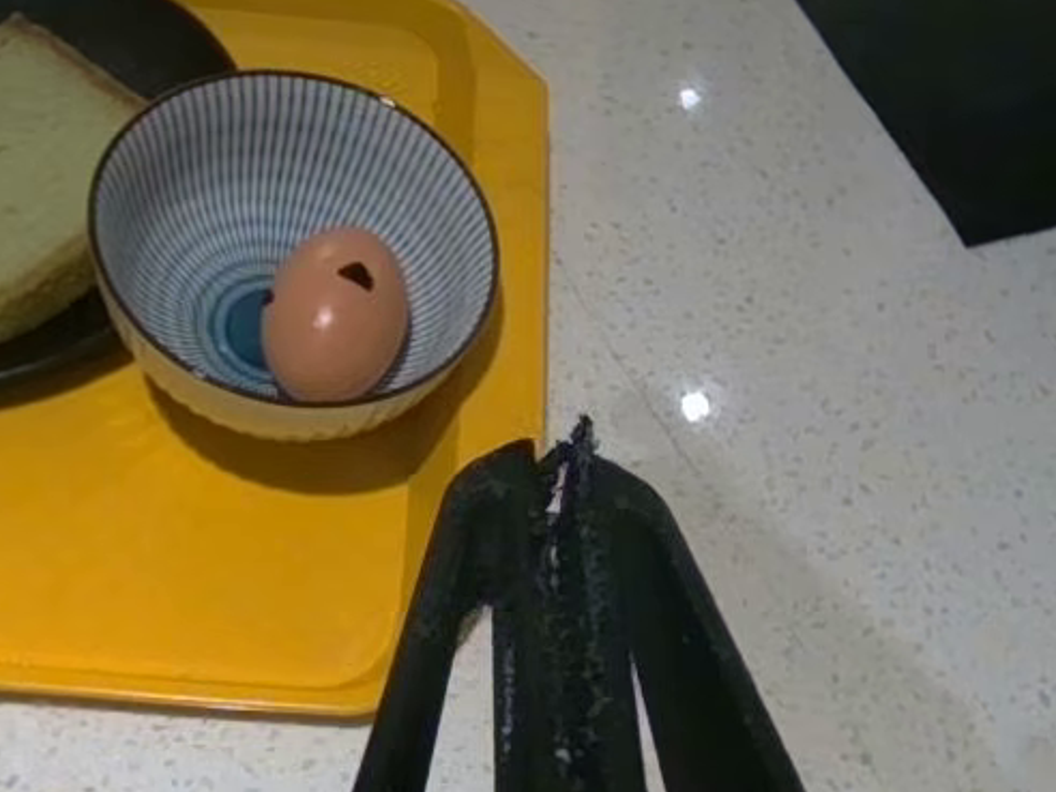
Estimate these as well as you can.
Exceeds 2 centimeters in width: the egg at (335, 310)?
Yes
